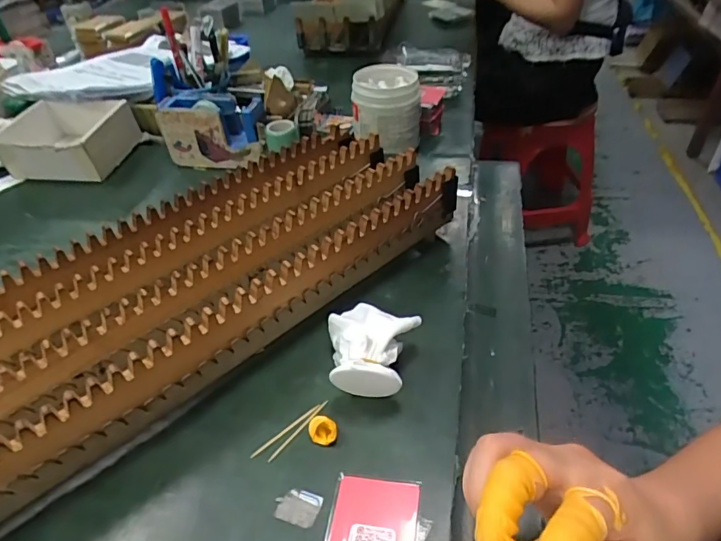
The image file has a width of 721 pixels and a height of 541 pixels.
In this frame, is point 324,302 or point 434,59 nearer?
point 324,302

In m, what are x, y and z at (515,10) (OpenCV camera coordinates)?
(0.378, -0.631, 1.161)

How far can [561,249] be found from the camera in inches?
61.29

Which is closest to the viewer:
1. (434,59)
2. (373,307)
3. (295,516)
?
(295,516)

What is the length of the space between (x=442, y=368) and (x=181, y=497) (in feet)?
0.711

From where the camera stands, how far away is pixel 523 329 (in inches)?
17.18

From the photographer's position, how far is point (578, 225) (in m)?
1.556

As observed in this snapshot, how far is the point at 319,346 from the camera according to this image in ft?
1.405

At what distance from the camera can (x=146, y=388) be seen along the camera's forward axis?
1.127 feet

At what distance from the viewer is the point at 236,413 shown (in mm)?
378

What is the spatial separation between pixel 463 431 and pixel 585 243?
4.600 feet

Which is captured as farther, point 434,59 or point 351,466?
point 434,59

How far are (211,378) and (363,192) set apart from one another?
0.227m

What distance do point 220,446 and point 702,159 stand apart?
7.063 feet

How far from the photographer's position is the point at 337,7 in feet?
2.907

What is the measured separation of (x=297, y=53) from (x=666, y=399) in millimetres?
1180

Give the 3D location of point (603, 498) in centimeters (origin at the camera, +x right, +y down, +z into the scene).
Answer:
(10.6, 9.9, 20.6)

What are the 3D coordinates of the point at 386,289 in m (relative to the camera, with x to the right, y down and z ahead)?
(0.026, 0.018, 0.468)

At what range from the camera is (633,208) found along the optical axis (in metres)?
1.702

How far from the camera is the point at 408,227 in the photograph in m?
0.467

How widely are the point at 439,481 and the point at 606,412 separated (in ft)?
3.303

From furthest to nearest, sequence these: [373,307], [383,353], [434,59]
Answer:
[434,59] → [373,307] → [383,353]

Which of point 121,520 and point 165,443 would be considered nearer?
point 121,520
